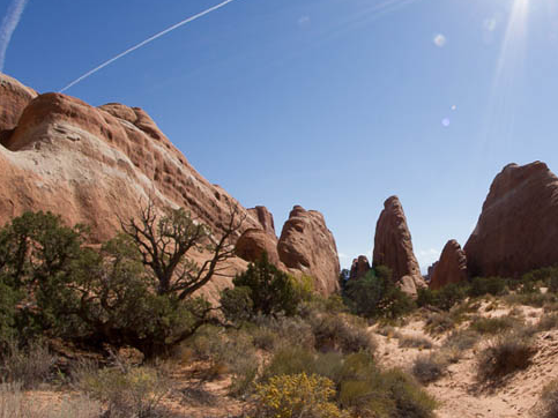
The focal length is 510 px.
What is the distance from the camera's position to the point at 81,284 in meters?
10.3

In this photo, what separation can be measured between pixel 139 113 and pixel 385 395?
44.9m

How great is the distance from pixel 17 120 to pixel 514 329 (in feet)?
123

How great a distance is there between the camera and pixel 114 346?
10.1m

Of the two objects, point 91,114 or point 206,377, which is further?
point 91,114

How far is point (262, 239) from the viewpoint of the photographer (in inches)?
1499

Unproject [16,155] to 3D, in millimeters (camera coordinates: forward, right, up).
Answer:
(29964, -12718, 2759)

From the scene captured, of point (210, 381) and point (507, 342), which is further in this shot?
point (507, 342)

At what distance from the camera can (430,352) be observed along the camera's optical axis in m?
13.6

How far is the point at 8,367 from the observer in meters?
6.97

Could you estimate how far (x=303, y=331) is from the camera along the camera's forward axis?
44.7ft

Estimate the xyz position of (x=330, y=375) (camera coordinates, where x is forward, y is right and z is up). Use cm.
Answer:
(826, 90, -270)

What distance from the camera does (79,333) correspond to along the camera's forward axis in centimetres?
961

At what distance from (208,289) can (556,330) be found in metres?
19.1

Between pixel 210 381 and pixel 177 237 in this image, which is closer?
pixel 210 381

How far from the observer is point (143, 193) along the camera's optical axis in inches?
1402

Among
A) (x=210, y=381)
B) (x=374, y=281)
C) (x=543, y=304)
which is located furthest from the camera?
(x=374, y=281)

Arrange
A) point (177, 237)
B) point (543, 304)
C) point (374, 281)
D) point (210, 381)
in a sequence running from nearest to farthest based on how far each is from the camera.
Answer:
point (210, 381) → point (177, 237) → point (543, 304) → point (374, 281)

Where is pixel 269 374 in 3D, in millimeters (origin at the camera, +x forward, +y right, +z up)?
(7879, -54, -2480)

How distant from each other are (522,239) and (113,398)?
1845 inches

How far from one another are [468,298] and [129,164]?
23.6 metres

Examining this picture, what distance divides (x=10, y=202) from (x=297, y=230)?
73.9 feet

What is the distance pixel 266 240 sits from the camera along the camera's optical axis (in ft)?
127
